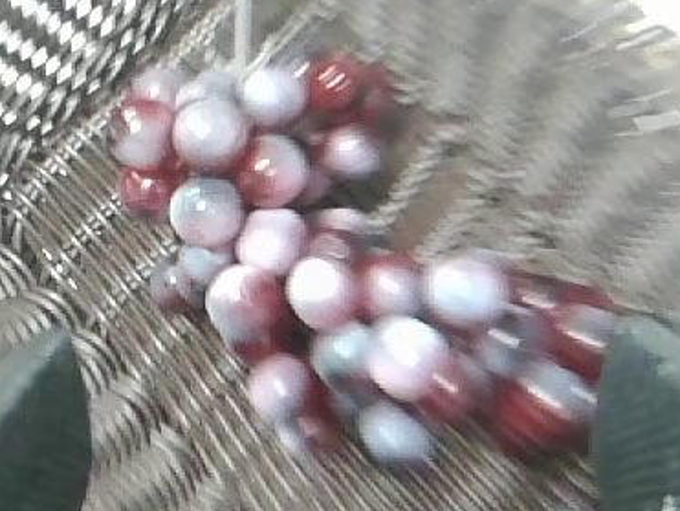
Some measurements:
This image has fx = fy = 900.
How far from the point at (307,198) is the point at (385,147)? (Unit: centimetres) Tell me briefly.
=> The straight-line distance between the point at (385,147) and the point at (307,198) is 3.3 centimetres.
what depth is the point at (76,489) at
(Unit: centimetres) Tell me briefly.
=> The point at (76,489) lies at roughly 11.8 centimetres from the camera.
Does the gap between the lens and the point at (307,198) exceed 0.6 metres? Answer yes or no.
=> no
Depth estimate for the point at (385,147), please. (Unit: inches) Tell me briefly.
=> The range from the camera to the point at (385,147) is 12.1 inches.
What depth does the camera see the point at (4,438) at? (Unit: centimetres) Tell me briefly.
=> The point at (4,438) has a depth from the camera of 9.5 centimetres.
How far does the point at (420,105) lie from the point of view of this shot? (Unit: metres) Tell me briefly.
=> The point at (420,105) has a depth from the camera of 0.308 metres.
